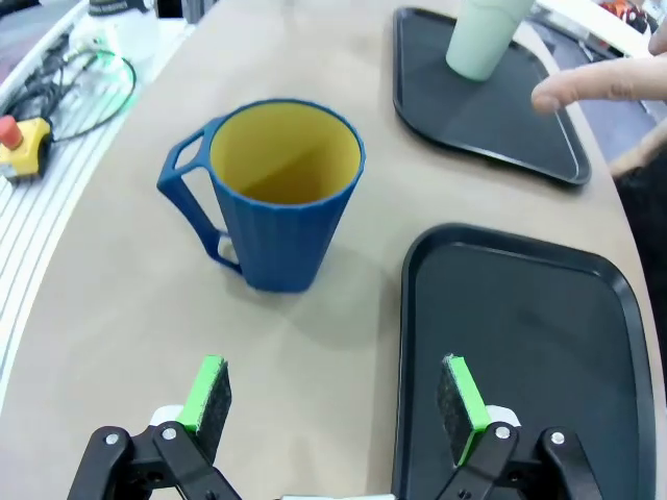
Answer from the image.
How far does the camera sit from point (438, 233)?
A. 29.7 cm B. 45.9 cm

A.

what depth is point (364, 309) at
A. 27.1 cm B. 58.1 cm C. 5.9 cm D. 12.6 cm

A.

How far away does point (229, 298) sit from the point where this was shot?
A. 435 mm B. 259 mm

B.

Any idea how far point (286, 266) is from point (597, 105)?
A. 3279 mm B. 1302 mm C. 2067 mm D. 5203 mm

A.

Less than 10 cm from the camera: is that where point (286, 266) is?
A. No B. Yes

A.

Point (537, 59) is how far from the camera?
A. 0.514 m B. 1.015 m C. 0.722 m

A.

